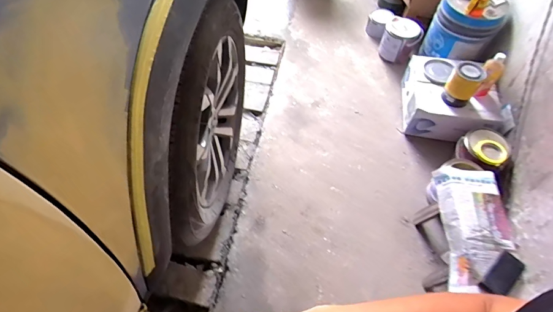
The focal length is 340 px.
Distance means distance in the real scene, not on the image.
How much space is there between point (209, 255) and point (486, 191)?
925 millimetres

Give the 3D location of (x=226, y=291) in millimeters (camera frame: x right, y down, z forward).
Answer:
(-160, 433, 1104)

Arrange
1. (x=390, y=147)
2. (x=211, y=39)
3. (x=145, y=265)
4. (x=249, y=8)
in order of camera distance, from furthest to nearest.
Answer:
(x=249, y=8) → (x=390, y=147) → (x=211, y=39) → (x=145, y=265)

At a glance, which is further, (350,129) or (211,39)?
(350,129)

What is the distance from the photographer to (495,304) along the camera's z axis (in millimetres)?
356

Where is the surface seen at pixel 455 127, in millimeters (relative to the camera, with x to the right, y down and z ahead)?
(719, -114, 1382)

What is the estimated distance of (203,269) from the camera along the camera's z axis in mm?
1181

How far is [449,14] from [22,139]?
162.2 cm

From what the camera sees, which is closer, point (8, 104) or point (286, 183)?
point (8, 104)

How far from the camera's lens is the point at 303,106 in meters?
1.540

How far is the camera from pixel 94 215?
40.5 cm

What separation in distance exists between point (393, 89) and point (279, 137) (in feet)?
2.066

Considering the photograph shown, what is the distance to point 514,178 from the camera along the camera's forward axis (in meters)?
1.260

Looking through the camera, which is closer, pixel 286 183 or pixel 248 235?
pixel 248 235

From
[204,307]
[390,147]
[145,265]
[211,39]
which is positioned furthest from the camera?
[390,147]

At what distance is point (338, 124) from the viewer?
4.834ft

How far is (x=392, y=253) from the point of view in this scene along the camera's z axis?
1.201 meters

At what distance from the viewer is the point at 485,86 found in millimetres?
1253

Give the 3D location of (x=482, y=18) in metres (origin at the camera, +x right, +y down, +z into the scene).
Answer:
(0.847, -0.567, 1.419)

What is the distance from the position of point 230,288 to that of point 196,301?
120 millimetres

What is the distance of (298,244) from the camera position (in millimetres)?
1188

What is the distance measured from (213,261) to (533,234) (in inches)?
41.64

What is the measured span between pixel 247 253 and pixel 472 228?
27.24 inches
